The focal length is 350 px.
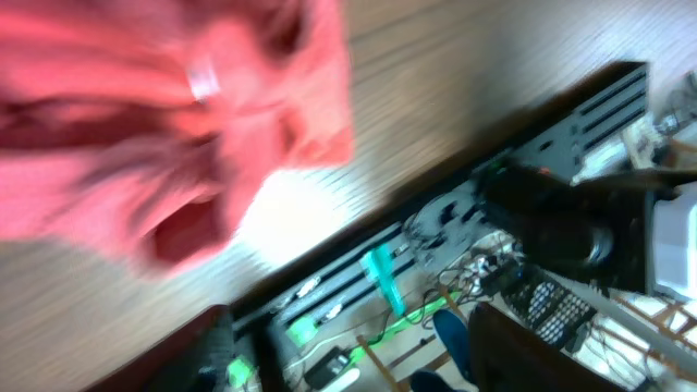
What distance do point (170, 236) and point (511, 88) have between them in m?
0.301

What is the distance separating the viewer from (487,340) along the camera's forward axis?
0.082m

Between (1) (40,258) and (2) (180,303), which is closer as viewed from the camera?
(1) (40,258)

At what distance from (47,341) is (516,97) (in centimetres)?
42.8

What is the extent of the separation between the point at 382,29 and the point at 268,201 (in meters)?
0.154

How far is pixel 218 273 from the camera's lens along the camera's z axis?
282 mm

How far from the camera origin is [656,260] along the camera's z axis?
197 mm

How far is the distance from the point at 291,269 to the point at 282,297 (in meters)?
0.026

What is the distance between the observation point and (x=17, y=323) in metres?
0.240

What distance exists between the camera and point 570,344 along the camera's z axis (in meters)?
1.764

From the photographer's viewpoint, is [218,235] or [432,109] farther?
[432,109]

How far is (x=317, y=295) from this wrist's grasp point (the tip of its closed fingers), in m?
0.214

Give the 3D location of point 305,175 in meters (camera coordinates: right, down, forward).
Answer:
(-0.036, -0.017, 0.278)

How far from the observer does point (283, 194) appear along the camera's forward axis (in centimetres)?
27.7

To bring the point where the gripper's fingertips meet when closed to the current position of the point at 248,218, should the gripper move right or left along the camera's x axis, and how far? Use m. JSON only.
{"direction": "left", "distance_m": 0.078}

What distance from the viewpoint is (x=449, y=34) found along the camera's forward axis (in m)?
0.278

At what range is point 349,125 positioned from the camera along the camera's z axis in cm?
27.5

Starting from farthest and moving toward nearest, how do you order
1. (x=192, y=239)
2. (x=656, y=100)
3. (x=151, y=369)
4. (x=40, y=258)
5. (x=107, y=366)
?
(x=656, y=100)
(x=107, y=366)
(x=40, y=258)
(x=192, y=239)
(x=151, y=369)

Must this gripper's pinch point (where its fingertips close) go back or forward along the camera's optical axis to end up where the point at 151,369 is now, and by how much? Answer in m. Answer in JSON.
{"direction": "back", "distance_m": 0.035}

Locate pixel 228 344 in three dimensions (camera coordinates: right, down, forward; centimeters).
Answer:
(-3.2, 3.9, 9.3)

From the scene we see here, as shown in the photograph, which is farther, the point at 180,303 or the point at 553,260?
the point at 180,303

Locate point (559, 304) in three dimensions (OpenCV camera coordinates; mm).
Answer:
(966, 495, 1627)

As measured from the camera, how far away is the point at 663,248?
19.2 cm

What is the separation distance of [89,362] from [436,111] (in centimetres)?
34.0

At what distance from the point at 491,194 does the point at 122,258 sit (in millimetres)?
293

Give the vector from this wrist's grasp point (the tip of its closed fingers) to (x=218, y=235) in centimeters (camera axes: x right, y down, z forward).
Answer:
(-7.1, -1.3, 9.5)

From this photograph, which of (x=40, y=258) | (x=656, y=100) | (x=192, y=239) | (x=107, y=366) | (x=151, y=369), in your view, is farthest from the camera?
(x=656, y=100)
